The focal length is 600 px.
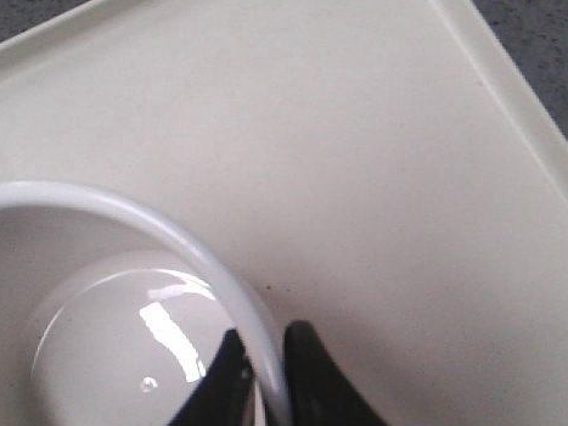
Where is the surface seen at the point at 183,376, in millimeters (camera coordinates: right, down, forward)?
(-30, 48, 176)

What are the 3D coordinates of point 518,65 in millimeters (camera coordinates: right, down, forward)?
(103, -65, 268)

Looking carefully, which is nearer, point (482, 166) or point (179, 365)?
point (179, 365)

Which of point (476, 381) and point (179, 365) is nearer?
point (179, 365)

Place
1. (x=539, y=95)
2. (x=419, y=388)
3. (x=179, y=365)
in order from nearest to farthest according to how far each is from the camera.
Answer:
(x=179, y=365)
(x=419, y=388)
(x=539, y=95)

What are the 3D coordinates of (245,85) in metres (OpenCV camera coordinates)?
(-0.016, -0.054, 0.252)

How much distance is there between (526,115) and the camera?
0.849 ft

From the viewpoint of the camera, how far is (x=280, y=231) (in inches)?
9.58

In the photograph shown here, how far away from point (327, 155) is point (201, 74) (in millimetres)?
63

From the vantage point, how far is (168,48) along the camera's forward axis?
25.1 centimetres

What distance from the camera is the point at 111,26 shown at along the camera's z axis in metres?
0.247

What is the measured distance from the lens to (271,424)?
0.097m

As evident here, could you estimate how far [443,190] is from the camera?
9.97 inches

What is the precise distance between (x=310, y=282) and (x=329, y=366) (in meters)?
0.145

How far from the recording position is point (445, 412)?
238 mm

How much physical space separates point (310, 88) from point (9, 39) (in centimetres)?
12.1

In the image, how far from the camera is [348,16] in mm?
262

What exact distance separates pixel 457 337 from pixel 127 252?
144mm

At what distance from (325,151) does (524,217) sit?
8.8 cm

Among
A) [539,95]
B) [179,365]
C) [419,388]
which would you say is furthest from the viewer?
[539,95]

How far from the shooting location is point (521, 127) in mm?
260

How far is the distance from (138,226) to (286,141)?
14.1 centimetres
